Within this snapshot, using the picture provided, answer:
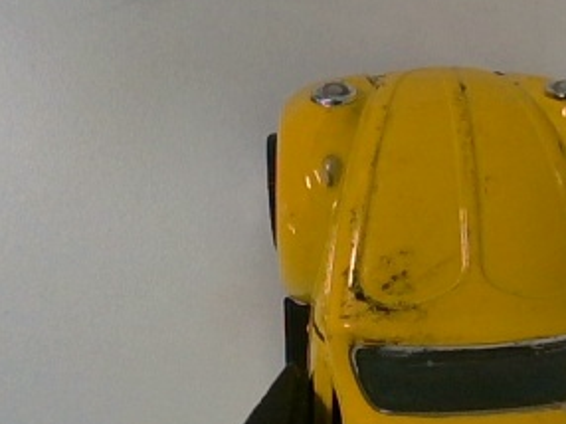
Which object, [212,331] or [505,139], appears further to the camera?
[212,331]

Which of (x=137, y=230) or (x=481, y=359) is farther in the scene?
(x=137, y=230)

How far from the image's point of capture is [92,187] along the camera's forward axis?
0.122 meters

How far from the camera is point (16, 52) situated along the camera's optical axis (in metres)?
0.120

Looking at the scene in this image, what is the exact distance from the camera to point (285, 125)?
0.321 feet

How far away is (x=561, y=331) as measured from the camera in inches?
3.36

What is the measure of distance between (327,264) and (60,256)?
0.164 ft

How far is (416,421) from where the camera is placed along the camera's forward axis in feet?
0.266

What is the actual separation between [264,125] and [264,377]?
3.9 centimetres

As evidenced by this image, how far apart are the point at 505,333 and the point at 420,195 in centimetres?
1.8

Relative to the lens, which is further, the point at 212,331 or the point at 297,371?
the point at 212,331

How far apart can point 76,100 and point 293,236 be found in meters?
0.045

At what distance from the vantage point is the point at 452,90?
95mm

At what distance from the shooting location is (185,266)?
0.402 feet

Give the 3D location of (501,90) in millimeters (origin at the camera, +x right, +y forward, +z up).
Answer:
(27, 96, 15)

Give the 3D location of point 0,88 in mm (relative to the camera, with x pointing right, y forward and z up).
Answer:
(-41, 120, 18)

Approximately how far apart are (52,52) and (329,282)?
0.193 feet

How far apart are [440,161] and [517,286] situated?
0.017 metres

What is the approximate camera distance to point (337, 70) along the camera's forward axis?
118 mm

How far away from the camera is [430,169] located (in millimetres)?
90

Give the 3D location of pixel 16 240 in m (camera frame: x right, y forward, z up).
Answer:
(-0.040, 0.123, -0.004)
